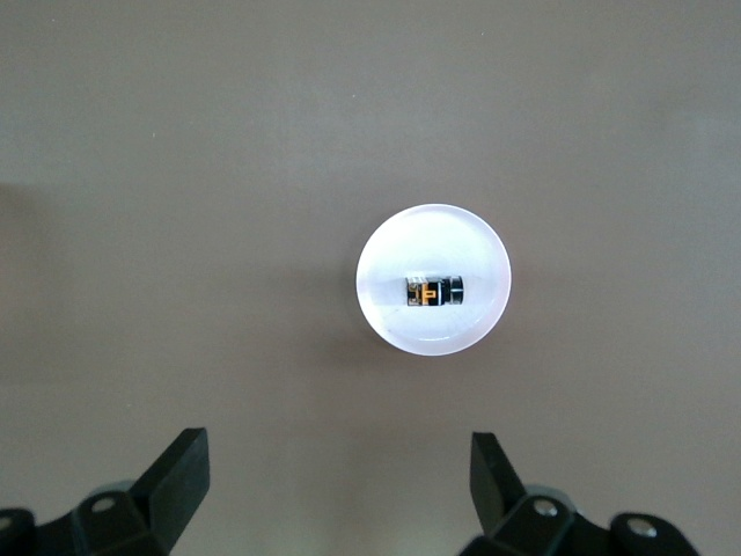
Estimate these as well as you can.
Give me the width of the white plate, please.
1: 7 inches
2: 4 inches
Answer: 1
